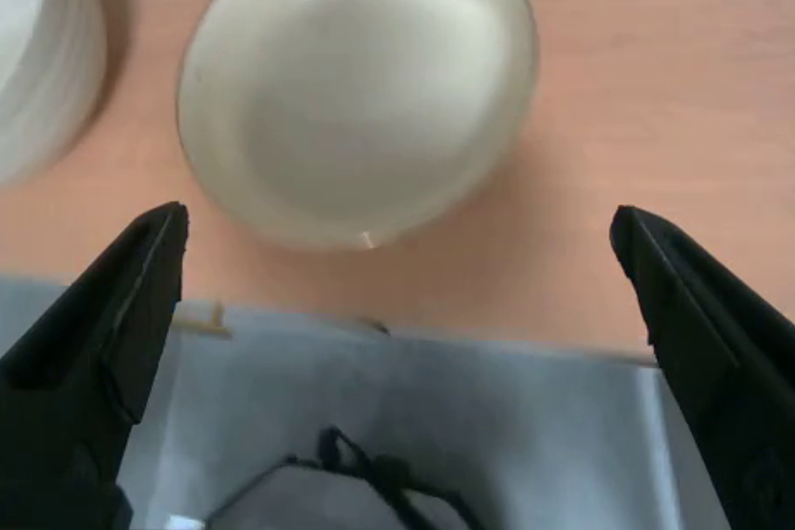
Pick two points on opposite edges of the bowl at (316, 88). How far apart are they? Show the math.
Real span ≈ 16.3 cm
Edge pixels: (178, 88), (532, 88)
Apparent span = 532 - 178 = 354 px
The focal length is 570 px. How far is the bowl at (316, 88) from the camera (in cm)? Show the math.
Depth = focal length · real span / apparent span = 570 · 16.3 / 354 = 26.2 cm
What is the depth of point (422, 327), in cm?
21.7
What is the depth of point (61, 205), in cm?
27.8
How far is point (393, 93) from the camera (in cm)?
25.4
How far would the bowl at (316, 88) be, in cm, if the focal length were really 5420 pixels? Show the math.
Depth = focal length · real span / apparent span = 5420 · 16.3 / 354 = 249.6 cm
